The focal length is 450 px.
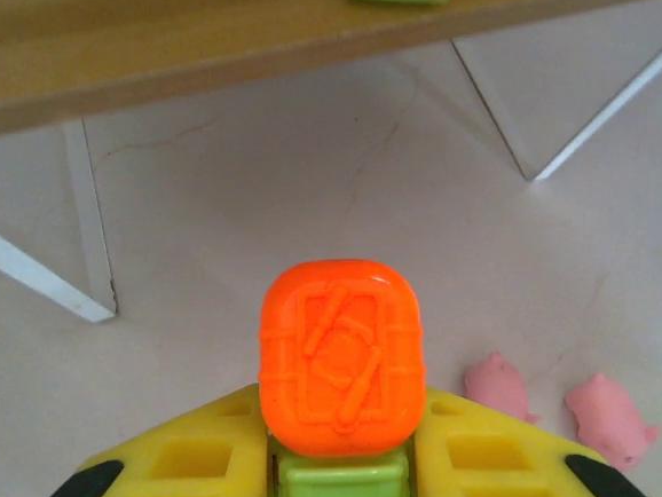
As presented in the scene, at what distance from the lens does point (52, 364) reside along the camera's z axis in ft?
0.783

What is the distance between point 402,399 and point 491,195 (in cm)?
26.0

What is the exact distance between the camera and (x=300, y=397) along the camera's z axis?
2.48 inches

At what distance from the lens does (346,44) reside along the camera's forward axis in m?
0.129

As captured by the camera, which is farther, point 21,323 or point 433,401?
point 21,323

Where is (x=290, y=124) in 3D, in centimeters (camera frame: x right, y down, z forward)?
(-2.7, -8.4, 30.5)

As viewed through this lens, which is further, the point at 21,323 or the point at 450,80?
the point at 450,80

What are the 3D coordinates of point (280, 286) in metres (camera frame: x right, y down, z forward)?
(-0.008, 0.006, 0.069)

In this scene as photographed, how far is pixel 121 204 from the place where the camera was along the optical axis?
0.274m

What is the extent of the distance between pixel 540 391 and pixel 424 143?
172 mm

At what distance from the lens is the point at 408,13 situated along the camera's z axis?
0.129 m

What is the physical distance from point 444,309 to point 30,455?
23.0 cm

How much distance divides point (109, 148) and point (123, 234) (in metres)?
0.062

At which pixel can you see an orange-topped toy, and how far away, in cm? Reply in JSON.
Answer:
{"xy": [338, 356], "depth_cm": 6.5}

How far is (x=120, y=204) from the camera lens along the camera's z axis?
0.274 meters

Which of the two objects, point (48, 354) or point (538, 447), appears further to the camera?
point (48, 354)

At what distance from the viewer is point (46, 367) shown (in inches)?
9.37

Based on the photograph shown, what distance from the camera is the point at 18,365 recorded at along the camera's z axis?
237 mm
